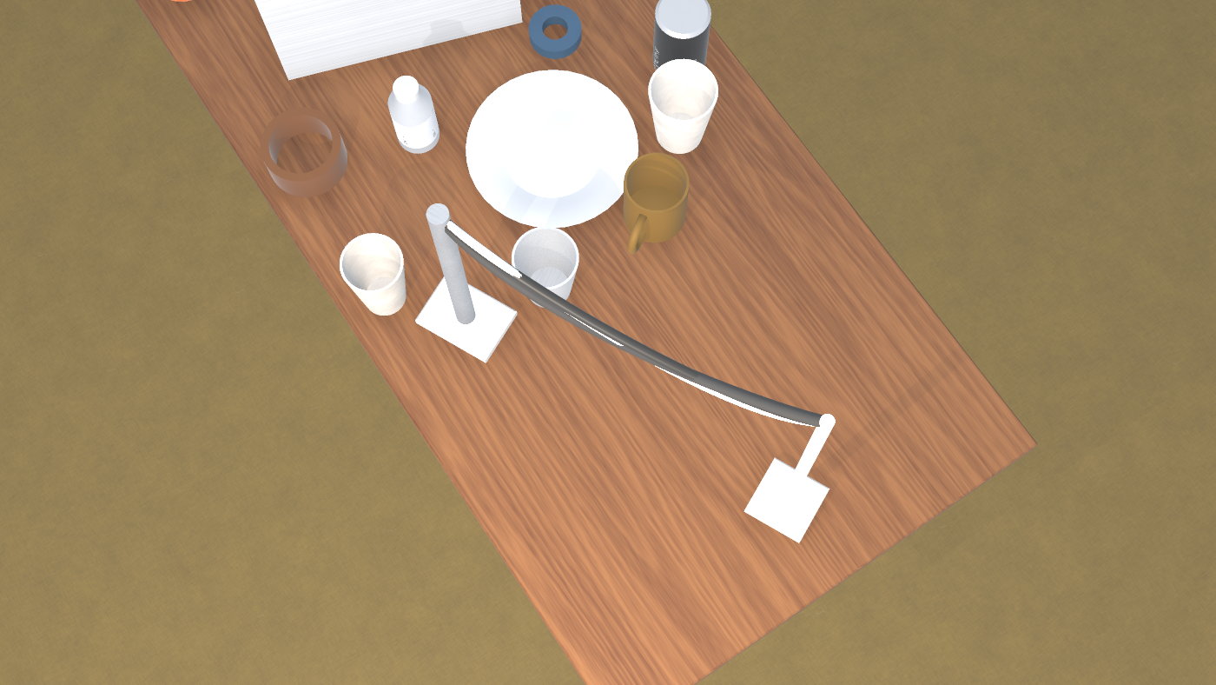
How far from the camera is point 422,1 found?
1.856 m

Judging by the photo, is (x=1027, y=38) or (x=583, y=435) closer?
(x=583, y=435)

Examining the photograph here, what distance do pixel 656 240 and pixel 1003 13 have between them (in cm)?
138.9

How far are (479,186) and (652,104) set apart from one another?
23.6 cm

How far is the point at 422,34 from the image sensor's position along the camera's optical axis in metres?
1.927

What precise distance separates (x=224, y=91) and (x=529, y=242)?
45.5 centimetres

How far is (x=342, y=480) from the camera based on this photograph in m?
2.694

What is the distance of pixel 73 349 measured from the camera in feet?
9.076

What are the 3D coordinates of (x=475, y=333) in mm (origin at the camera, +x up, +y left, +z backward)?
(11, 155, -1827)

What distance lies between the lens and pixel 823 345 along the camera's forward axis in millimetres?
1837

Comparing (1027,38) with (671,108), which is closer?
(671,108)

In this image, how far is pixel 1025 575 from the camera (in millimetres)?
2642

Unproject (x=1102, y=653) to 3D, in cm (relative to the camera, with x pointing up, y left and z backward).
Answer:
(-51.6, -82.2, -260.2)

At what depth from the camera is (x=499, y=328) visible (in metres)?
1.829

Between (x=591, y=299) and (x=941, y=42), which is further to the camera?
(x=941, y=42)

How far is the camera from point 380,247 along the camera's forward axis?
5.863ft

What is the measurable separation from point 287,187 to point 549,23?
386mm

